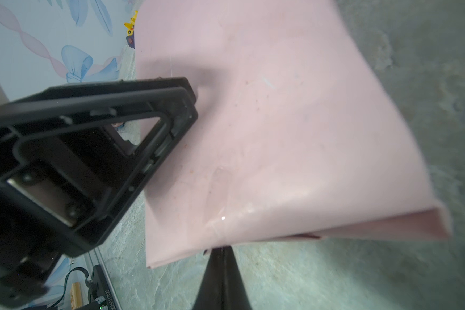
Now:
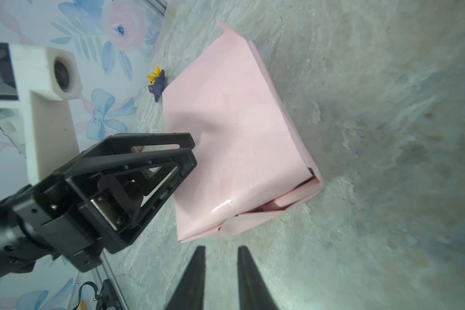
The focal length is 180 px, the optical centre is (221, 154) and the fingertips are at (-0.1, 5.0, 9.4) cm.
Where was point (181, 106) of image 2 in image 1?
[157, 50]
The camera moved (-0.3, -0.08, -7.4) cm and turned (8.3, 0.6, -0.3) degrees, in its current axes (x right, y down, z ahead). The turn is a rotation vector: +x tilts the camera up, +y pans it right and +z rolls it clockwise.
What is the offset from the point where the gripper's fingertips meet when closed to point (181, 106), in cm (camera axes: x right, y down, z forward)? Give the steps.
Same point in image 1: (157, 50)
Lens distortion: small
Without the rotation = (157, 50) rotated by (-8.3, -0.6, 0.3) degrees = (160, 82)
Parallax in y = 82 - 106 = -24 px
Pixels from centre = 82 - 154 = -72 px
Depth = (focal length * move down - pixels from centre * move ahead) / parallax = (180 * (-0.08) - (-72) * (-7.4)) / (-24) = (-14.4 - 532.8) / (-24) = -547.2 / (-24) = 22.8 cm
Right of the camera ~ -5.1 cm
Down from the camera ~ -5.7 cm
From the fingertips = (right, down, depth) - fingertips = (-5.1, -5.7, 22.8) - (-0.1, 5.0, 9.4) = (-5.0, -10.7, 13.4) cm
Between the fingers? no
